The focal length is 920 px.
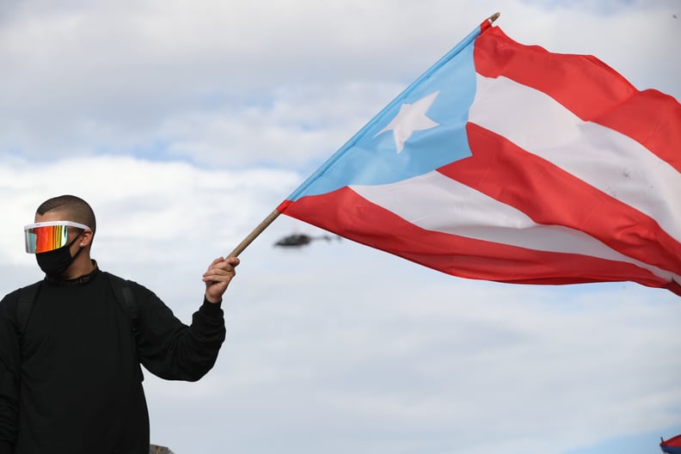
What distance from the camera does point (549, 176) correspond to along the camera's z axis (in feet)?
29.3

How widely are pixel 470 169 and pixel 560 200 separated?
932 millimetres

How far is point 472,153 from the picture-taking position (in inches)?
361

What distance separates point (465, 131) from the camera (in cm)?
928

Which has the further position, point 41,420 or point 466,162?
point 466,162

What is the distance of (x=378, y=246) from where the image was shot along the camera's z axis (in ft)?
30.0

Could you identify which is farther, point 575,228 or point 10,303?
point 575,228

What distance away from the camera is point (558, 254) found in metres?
9.04

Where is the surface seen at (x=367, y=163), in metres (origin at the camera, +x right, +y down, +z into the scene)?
(0.27, -0.63, 9.18)

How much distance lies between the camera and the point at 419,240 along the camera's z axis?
29.8 feet

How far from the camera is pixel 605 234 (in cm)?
867

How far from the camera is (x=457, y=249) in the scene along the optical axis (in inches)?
359

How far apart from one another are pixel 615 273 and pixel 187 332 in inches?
176

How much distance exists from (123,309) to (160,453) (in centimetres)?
255

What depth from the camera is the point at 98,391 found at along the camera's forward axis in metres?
6.38

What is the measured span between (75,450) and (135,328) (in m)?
0.98

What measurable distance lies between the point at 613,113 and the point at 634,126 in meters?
0.26

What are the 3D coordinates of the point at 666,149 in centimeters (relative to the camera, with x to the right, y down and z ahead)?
(322, -77, 905)

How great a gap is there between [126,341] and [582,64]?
223 inches

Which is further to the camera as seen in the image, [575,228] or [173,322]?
[575,228]

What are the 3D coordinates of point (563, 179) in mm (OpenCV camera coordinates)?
(2175, -465, 8945)
